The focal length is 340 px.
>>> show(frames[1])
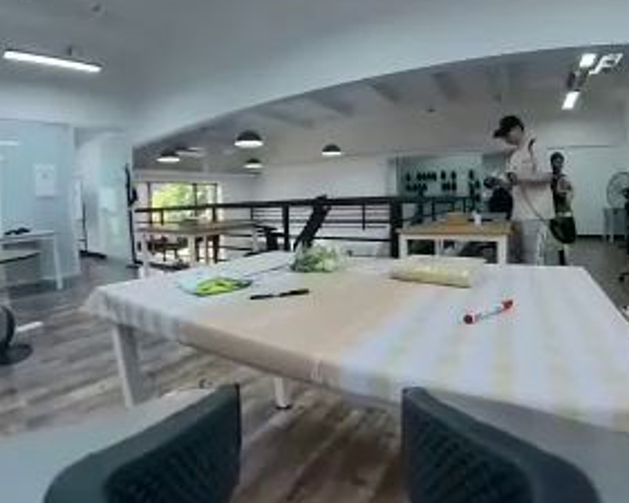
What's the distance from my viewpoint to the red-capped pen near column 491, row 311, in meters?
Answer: 0.60 meters
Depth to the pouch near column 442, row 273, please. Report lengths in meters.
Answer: 0.85 meters
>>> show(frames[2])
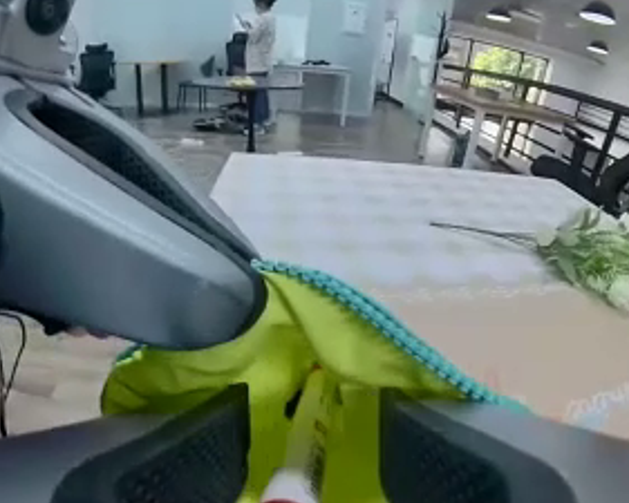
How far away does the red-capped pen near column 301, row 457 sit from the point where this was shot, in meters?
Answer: 0.10 meters
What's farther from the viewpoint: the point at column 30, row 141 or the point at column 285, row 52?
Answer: the point at column 285, row 52
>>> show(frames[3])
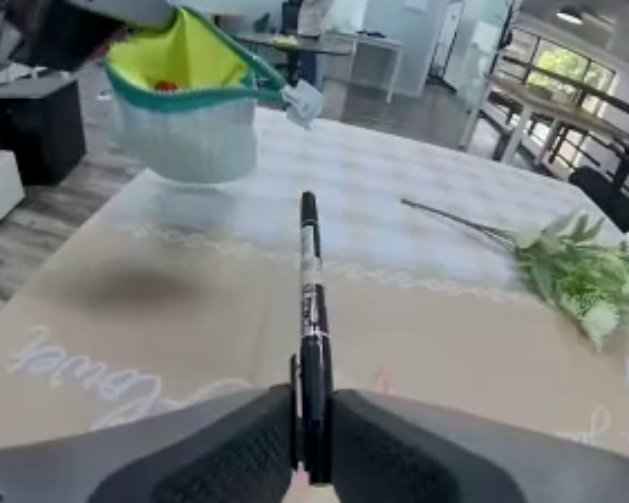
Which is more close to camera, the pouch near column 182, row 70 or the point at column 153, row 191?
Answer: the pouch near column 182, row 70
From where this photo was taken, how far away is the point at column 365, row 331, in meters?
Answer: 0.26 meters
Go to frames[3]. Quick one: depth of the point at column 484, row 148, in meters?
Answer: 3.44 meters
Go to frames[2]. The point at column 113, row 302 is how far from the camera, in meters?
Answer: 0.06 meters
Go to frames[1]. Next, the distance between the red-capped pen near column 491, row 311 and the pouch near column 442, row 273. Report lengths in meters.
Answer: 0.26 meters
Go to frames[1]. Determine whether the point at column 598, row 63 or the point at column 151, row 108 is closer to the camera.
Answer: the point at column 598, row 63
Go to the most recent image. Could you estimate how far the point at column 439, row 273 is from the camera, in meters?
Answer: 0.34 meters
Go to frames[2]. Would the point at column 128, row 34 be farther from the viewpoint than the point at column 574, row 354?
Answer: yep
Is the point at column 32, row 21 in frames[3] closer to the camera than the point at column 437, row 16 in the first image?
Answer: yep
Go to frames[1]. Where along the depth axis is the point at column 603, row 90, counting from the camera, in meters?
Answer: 4.28 meters
